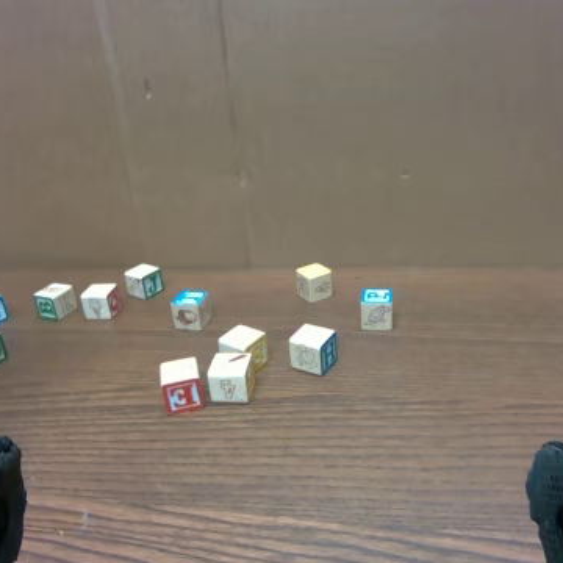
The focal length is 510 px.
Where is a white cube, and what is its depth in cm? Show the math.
Position in the image: (315, 338)
Edges: (290, 349), (337, 349)
Size in pixels = 337 - 290 = 47 px
True size ≈ 4.1 cm
Depth = focal length * true size / size in pixels = 510 * 4.1 / 47 = 44.5 cm
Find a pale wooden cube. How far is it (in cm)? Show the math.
Position in the image: (232, 374)
Edges: (230, 352), (230, 402)
Size in pixels = 402 - 352 = 50 px
True size ≈ 4.0 cm
Depth = focal length * true size / size in pixels = 510 * 4.0 / 50 = 40.8 cm
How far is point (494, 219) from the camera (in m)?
0.569
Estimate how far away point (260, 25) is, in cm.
52.0
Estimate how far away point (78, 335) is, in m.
0.530
